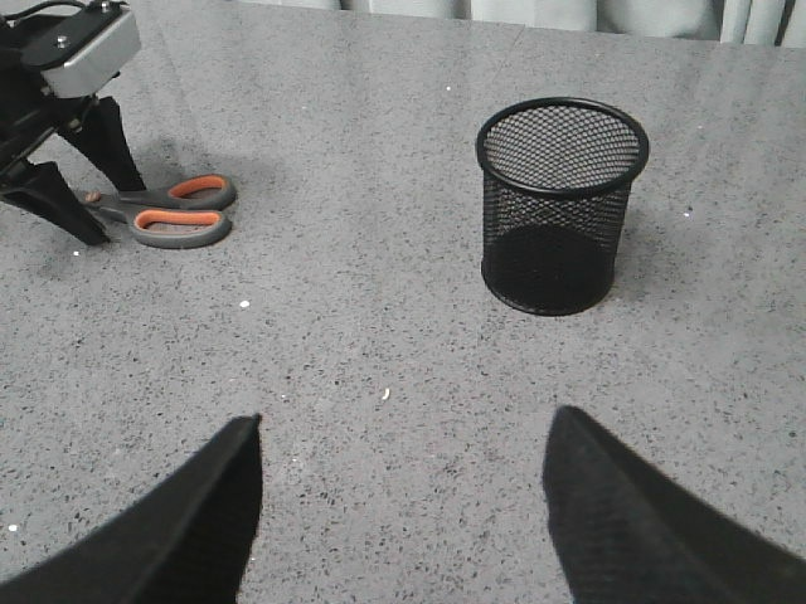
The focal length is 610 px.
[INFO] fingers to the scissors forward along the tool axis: 33.7cm
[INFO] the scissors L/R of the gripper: Left
